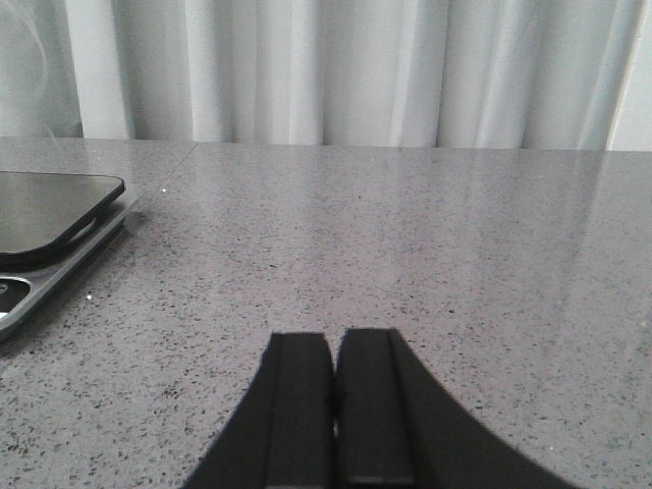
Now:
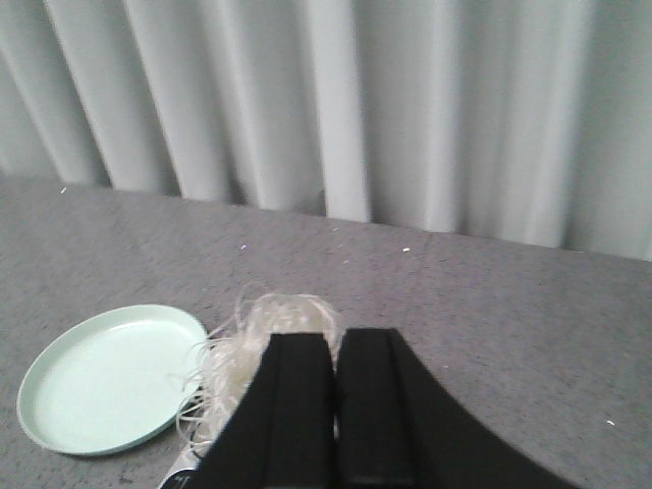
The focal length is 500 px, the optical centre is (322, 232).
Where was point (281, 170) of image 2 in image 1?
[22, 88]
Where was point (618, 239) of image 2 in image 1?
[366, 136]
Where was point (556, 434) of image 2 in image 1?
[316, 223]
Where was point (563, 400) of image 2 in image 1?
[322, 207]
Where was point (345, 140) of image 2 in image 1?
[93, 37]
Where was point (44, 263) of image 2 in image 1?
out of view
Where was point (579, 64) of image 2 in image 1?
out of view
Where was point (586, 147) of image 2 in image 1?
[324, 41]
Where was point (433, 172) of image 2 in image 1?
[191, 71]
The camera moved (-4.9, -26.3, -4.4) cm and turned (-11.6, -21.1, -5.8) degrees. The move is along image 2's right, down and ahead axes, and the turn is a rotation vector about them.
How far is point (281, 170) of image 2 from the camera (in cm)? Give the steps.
Match in image 1: (22, 88)
Lens distortion: small
Corrected for the turn = (22, 88) rotated by (11.6, 21.1, 5.8) degrees = (241, -23)
Parallax in y = -23 - 170 = -193 px
Pixels from centre = -23 - 232 = -255 px
Depth = (focal length · move down - pixels from centre · move ahead) / parallax = (500 · (-26.3) - (-255) · (-4.4)) / (-193) = (-13150 - 1122) / (-193) = -14272 / (-193) = 73.9 cm
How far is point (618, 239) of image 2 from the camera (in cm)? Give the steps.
Match in image 1: (366, 136)
Lens distortion: small
Corrected for the turn = (366, 136) rotated by (11.6, 21.1, 5.8) degrees = (596, 22)
Parallax in y = 22 - 239 = -217 px
Pixels from centre = 22 - 232 = -210 px
Depth = (focal length · move down - pixels from centre · move ahead) / parallax = (500 · (-26.3) - (-210) · (-4.4)) / (-217) = (-13150 - 924) / (-217) = -14074 / (-217) = 64.9 cm
